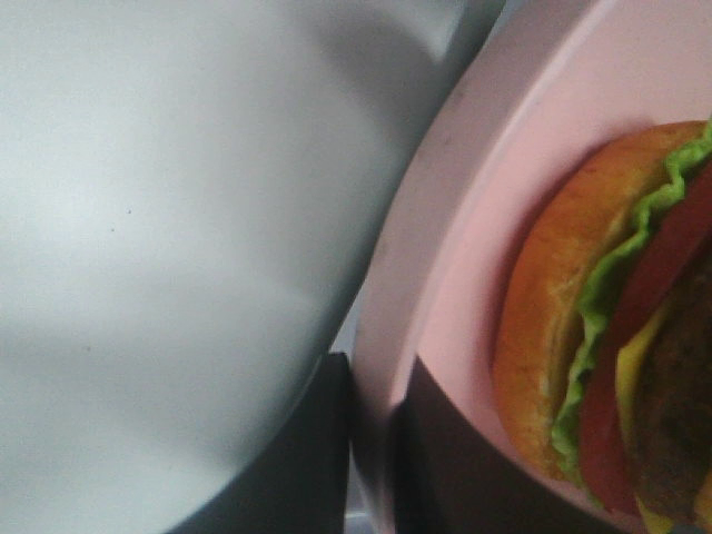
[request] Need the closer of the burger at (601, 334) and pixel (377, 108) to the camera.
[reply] burger at (601, 334)
